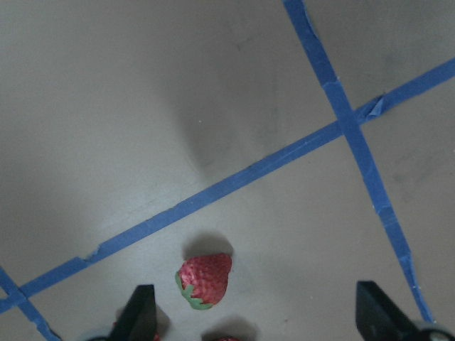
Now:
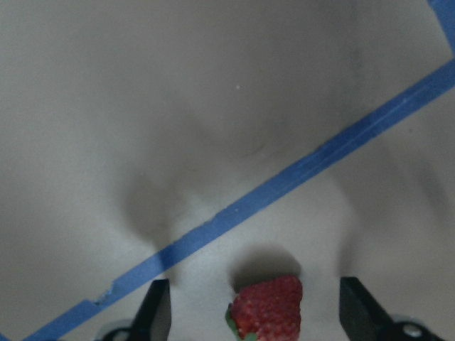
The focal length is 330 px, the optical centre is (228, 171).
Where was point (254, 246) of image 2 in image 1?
[201, 230]
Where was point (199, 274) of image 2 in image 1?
[161, 246]
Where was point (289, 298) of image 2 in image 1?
[220, 266]
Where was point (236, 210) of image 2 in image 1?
[191, 203]
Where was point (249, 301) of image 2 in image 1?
[191, 264]
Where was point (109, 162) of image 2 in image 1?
[109, 160]
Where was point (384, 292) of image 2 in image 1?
[291, 275]
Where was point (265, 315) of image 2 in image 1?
[201, 274]
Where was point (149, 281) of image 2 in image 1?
[125, 248]
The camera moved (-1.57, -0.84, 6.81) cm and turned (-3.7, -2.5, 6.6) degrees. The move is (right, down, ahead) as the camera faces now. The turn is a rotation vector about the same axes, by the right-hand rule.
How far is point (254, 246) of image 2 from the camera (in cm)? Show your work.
In image 1: (201, 230)
Lens distortion: small
Corrected for the turn = (201, 230) rotated by (3.7, 2.5, -6.6) degrees = (221, 210)
Disparity in y = 210 - 246 = -36 px
Pixels from centre = 210 - 171 = 39 px
Depth = (focal length × move down - pixels from centre × move ahead) / disparity = (330 × (-0.84) - 39 × 6.81) / (-36) = (-277.2 - 265.59) / (-36) = -542.79 / (-36) = 15.1 cm
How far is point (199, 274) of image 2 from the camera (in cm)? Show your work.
In image 1: (161, 246)
Lens distortion: small
Corrected for the turn = (161, 246) rotated by (3.7, 2.5, -6.6) degrees = (184, 230)
Disparity in y = 230 - 274 = -44 px
Pixels from centre = 230 - 171 = 59 px
Depth = (focal length × move down - pixels from centre × move ahead) / disparity = (330 × (-0.84) - 59 × 6.81) / (-44) = (-277.2 - 401.79) / (-44) = -678.99 / (-44) = 15.4 cm
